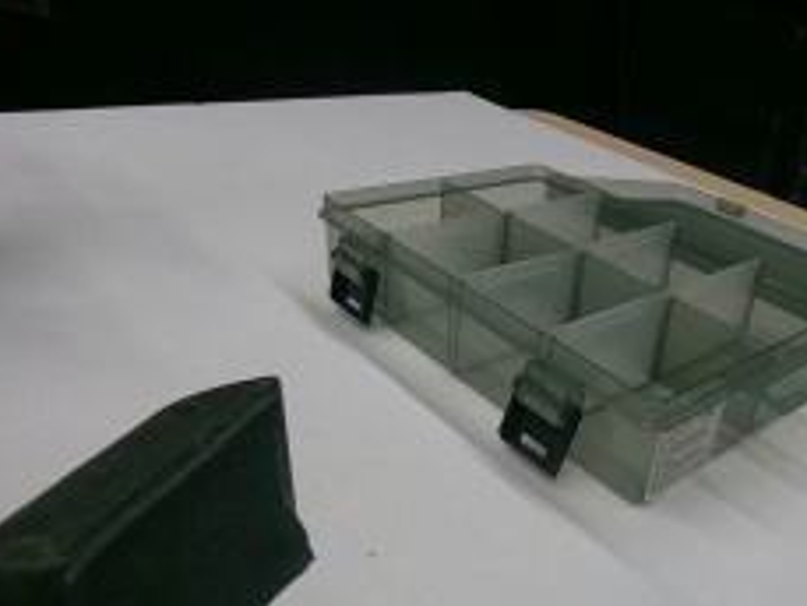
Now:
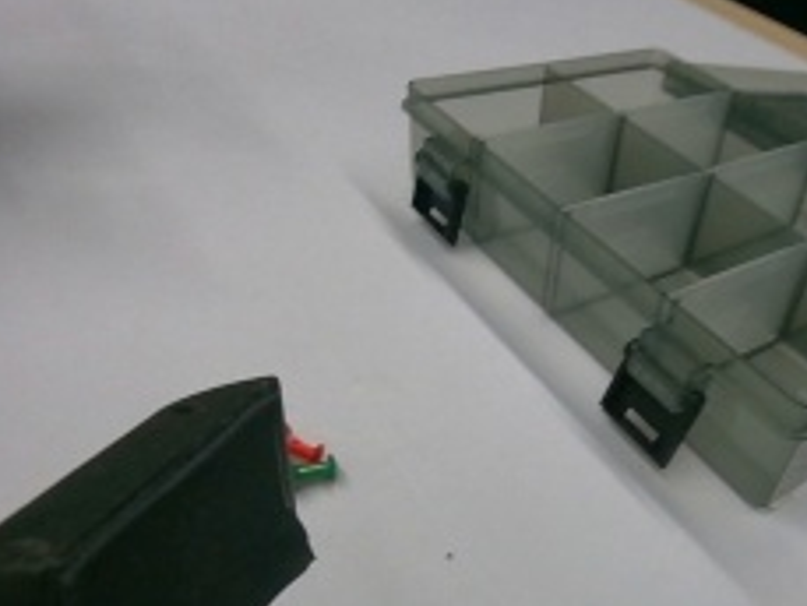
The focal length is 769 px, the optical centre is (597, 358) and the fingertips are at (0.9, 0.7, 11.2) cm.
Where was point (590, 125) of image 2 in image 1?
[481, 220]
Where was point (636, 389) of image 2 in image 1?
[526, 414]
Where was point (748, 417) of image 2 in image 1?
[617, 421]
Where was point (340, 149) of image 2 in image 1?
[266, 260]
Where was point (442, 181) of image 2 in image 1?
[355, 271]
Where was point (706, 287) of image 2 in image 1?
[580, 326]
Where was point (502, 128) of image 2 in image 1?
[406, 224]
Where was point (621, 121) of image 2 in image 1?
[507, 216]
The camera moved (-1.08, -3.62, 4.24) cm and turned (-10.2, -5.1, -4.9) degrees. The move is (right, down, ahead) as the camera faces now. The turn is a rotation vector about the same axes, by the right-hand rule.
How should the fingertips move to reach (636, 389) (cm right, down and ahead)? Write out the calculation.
Match in image 1: (526, 414)
Lens distortion: small
With the camera's turn undone = (526, 414) rotated by (10.2, 5.1, 4.9) degrees = (596, 273)
Parallax in y = 273 - 389 = -116 px
Pixels from centre = 273 - 358 = -85 px
Depth = (focal length · move down - pixels from centre · move ahead) / parallax = (769 · (-3.62) - (-85) · 4.24) / (-116) = (-2783.78 - (-360.4)) / (-116) = -2423.38 / (-116) = 20.9 cm
Right of the camera = (x - centre x) · depth / focal length = (636 - 597) · 20.9 / 769 = 1.1 cm
Down from the camera = (y - centre y) · depth / focal length = (389 - 358) · 20.9 / 769 = 0.8 cm
Offset = (right, down, depth) - fingertips = (1.1, 0.8, 20.9) - (0.9, 0.7, 11.2) = (0.2, 0.1, 9.7) cm
Between the fingers? no
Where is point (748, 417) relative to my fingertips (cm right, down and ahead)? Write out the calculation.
Match in image 1: (617, 421)
Lens distortion: small
With the camera's turn undone = (617, 421) rotated by (10.2, 5.1, 4.9) degrees = (686, 288)
Parallax in y = 288 - 417 = -129 px
Pixels from centre = 288 - 358 = -70 px
Depth = (focal length · move down - pixels from centre · move ahead) / parallax = (769 · (-3.62) - (-70) · 4.24) / (-129) = (-2783.78 - (-296.8)) / (-129) = -2486.98 / (-129) = 19.3 cm
Right of the camera = (x - centre x) · depth / focal length = (748 - 597) · 19.3 / 769 = 3.8 cm
Down from the camera = (y - centre y) · depth / focal length = (417 - 358) · 19.3 / 769 = 1.5 cm
Offset = (right, down, depth) - fingertips = (3.8, 1.5, 19.3) - (0.9, 0.7, 11.2) = (2.9, 0.8, 8.1) cm
Between the fingers? no
